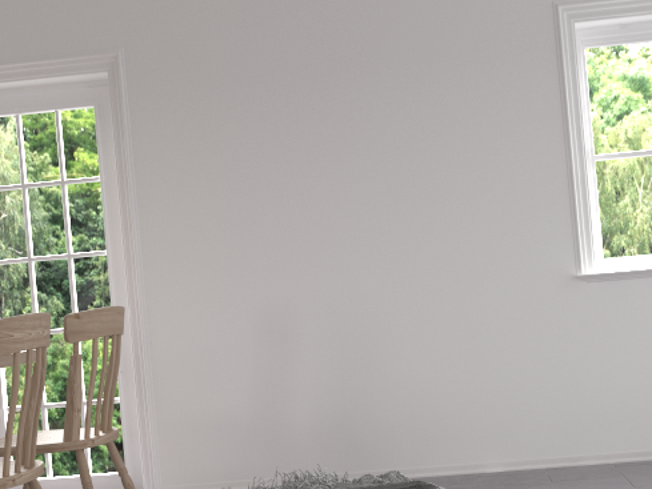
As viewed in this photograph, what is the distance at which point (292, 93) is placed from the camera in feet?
18.0

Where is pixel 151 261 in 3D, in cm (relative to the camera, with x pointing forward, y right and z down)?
(552, -81, 8)

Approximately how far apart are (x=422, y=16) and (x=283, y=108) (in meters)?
0.76

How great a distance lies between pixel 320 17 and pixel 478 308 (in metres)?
1.52

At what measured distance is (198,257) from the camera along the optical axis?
5495mm

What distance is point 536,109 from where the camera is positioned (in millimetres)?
5362

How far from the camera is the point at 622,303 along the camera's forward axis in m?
5.30

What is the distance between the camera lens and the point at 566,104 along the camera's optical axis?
210 inches

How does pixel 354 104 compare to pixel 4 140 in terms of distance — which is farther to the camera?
pixel 4 140

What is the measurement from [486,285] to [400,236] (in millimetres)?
449

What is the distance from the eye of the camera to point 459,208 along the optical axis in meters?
5.38

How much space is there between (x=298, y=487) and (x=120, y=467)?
2.06 metres

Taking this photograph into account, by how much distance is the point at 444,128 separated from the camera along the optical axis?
5400mm

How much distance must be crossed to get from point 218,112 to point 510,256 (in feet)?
4.92

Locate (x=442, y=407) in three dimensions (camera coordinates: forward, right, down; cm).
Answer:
(536, 53, 74)

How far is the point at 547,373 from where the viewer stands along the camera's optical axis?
5320 mm

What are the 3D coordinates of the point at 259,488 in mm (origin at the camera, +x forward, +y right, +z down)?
(2297, -130, 477)

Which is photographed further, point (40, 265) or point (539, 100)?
point (40, 265)

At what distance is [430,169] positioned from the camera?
5403 millimetres

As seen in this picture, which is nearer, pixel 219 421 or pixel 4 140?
pixel 219 421

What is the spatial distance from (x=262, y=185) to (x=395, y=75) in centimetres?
79
